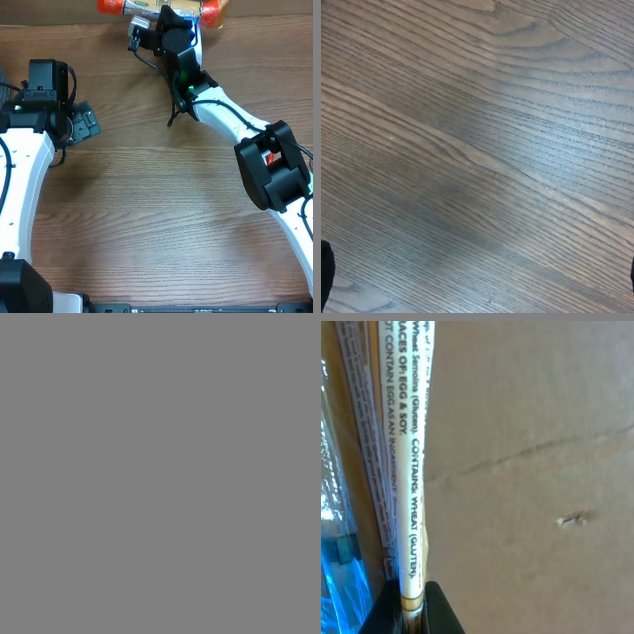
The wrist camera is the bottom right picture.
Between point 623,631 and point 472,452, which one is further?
point 623,631

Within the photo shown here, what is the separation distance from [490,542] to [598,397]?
98 mm

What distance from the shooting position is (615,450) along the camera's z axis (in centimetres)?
18.9

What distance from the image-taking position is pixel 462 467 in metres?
0.188

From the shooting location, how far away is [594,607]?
0.698 ft

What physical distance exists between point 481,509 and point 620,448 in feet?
0.263

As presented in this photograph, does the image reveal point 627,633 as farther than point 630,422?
Yes

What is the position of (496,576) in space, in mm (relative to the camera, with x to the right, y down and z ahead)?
(11, 61, 206)

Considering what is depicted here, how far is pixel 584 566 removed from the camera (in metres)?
0.206

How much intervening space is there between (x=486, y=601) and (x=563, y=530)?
0.213ft

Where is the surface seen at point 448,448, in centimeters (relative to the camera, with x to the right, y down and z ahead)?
(-1.7, -1.7, 18.5)

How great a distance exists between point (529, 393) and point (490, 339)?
0.112 feet

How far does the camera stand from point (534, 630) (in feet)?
0.710

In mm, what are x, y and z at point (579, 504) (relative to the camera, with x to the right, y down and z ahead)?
(55, 15, 196)

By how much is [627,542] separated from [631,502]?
0.92 inches

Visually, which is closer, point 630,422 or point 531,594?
point 630,422

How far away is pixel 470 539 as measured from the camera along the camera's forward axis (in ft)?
0.655

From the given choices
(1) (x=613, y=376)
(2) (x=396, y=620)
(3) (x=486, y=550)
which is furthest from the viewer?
(3) (x=486, y=550)

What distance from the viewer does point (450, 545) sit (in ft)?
0.657

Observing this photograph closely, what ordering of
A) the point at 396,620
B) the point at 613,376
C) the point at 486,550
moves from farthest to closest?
the point at 486,550, the point at 613,376, the point at 396,620

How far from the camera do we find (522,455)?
0.188 meters

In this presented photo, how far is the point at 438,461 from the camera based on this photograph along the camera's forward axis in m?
0.187

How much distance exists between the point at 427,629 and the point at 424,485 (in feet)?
0.427
